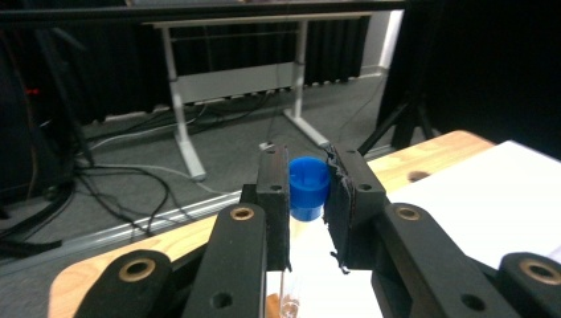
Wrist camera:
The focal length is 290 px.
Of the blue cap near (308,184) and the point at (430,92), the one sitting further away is the point at (430,92).
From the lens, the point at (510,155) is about 54 cm away.
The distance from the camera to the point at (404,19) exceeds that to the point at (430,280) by 122 cm.
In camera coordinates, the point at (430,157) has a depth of 57 cm.
